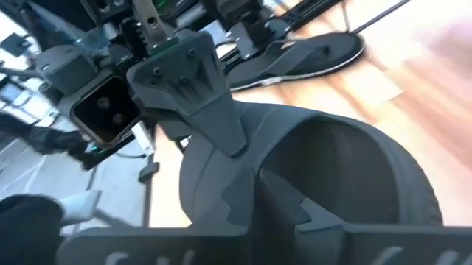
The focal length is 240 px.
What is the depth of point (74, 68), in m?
0.150
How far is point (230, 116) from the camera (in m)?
0.138
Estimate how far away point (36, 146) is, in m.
0.599
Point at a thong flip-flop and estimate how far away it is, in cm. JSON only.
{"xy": [317, 55], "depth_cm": 42.1}
